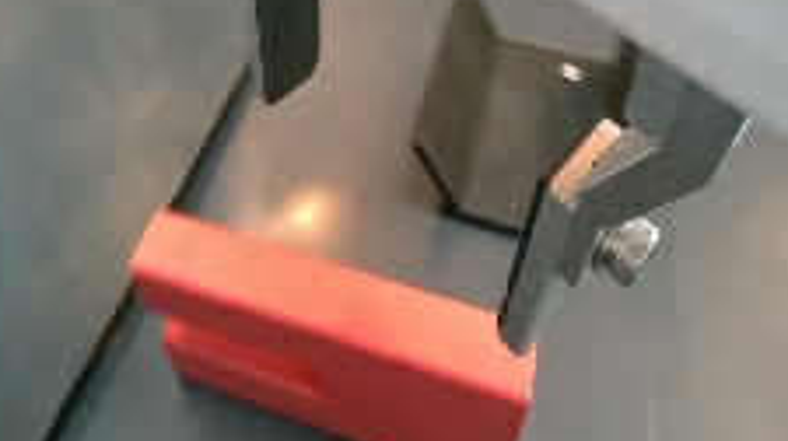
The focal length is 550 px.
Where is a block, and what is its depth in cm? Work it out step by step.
Pixel: (411, 376)
Endpoints: (133, 270), (524, 415)
Apparent span = sqrt((524 - 133)^2 + (415 - 270)^2) = 417 px
Physical span: about 14.7 cm
Distance = focal length * physical span / apparent span = 550 * 14.7 / 417 = 19.4 cm
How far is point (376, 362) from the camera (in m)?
0.19
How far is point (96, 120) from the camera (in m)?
0.27
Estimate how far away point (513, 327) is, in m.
0.13
